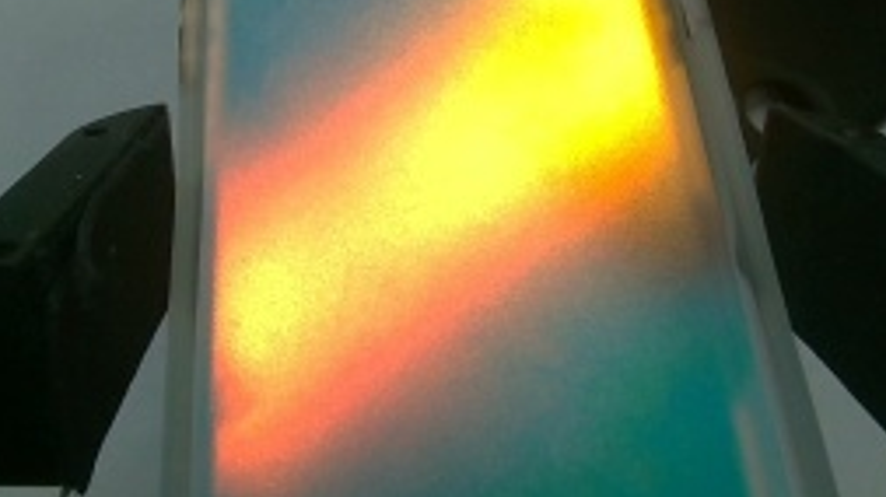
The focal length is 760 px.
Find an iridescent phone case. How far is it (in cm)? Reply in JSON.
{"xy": [467, 229], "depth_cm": 8.7}
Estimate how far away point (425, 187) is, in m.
0.089
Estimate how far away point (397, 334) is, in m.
0.083
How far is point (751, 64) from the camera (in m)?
0.191
